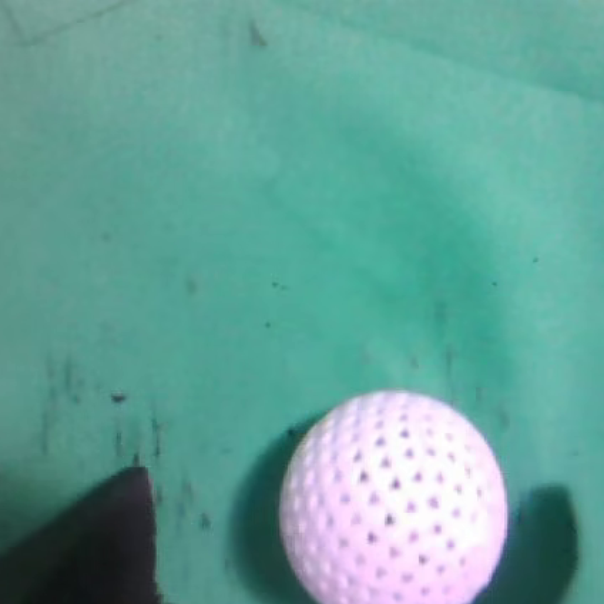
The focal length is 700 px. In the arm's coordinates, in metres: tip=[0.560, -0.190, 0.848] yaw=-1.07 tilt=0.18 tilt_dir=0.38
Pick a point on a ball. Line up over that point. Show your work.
Ball: at (393, 510)
Spot straight below the gripper: (392, 462)
Gap right in the image ≈ 0.000 m
Gap up in the image ≈ -0.004 m
Image right, in the arm's axes = (cos(yaw), sin(yaw)) = (cos(-1.07), sin(-1.07)) = (0.480, -0.877)
Image up, in the arm's axes = (-sin(yaw), cos(yaw)) = (0.877, 0.480)
Move = gap right × image right + gap up × image up = 0.000 × (0.480, -0.877) + (-0.004) × (0.877, 0.480) = (-0.004, -0.002) m
Goal = tip + move = (0.560, -0.190) + (-0.004, -0.002) = (0.556, -0.192) m
Length of the move = √((-0.004)² + (-0.002)²) = 0.004 m
Lined up before moving (within 0.02 m)? 0.004 < 0.02, so yes
